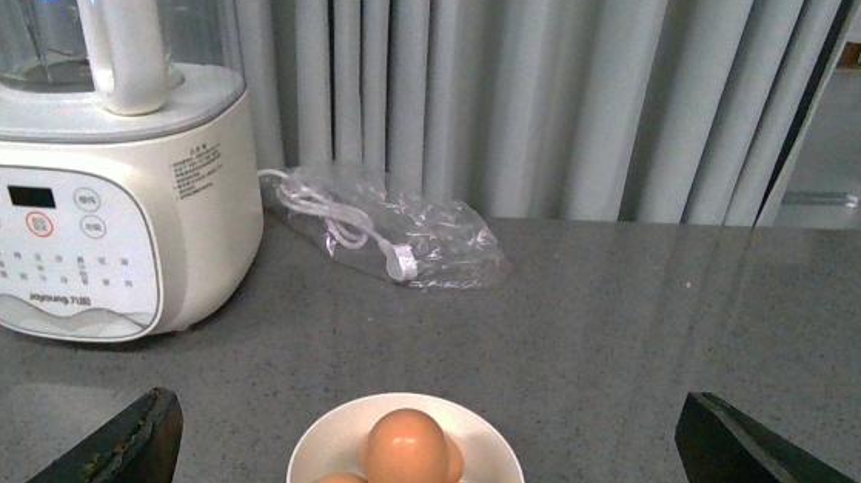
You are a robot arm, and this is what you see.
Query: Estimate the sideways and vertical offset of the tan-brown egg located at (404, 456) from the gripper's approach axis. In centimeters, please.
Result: right by 1, down by 14
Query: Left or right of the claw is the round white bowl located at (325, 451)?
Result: left
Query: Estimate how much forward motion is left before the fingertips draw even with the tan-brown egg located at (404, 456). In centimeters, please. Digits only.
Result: 13
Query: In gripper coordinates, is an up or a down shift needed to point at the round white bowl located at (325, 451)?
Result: down
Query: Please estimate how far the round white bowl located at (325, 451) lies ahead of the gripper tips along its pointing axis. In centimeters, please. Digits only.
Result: 17
